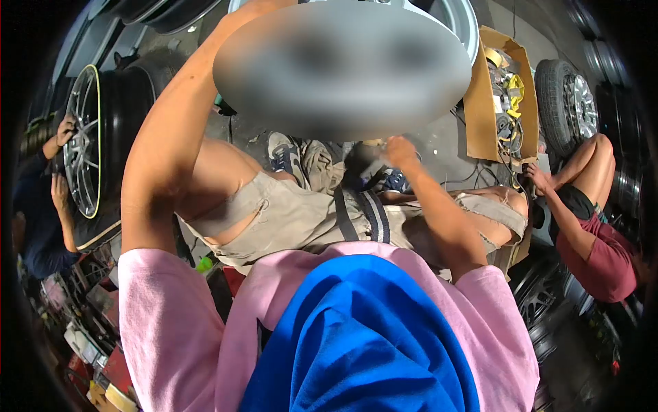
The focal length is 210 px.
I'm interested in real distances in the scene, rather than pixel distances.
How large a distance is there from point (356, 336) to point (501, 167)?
35.32 inches

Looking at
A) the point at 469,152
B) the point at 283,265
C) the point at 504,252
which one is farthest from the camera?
the point at 504,252

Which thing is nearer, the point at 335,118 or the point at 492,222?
the point at 492,222

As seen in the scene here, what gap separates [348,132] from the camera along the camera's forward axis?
63.4cm

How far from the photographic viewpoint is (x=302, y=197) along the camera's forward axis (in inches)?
15.73

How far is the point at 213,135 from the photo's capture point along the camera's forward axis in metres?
0.632

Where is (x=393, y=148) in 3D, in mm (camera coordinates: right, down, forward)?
(139, -156, 467)

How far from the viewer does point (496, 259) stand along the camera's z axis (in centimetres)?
71.1

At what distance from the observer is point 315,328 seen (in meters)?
0.185

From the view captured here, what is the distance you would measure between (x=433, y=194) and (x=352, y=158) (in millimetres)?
388

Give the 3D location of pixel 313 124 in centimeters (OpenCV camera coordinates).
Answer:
(-6.8, -28.4, 61.9)

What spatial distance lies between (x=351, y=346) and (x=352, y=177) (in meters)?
0.608

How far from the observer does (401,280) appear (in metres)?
0.225

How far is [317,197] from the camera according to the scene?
450 mm

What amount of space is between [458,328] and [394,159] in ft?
1.215

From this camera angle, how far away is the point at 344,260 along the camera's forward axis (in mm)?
252

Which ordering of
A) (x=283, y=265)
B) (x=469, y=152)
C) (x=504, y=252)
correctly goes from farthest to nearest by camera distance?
1. (x=504, y=252)
2. (x=469, y=152)
3. (x=283, y=265)

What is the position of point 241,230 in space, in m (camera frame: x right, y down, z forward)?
(-0.134, 0.023, 0.281)

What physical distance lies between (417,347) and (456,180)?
2.339 ft

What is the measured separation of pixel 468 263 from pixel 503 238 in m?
0.141

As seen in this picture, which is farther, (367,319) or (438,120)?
(438,120)

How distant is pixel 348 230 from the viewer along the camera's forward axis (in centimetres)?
37.0
